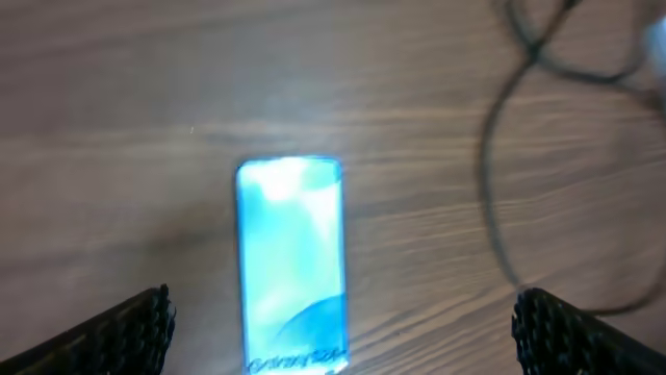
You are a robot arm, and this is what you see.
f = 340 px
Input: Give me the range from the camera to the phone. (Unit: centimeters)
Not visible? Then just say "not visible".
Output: 24.3 cm
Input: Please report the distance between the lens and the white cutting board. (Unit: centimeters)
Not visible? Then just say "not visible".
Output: not visible
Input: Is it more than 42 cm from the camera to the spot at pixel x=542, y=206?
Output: nope
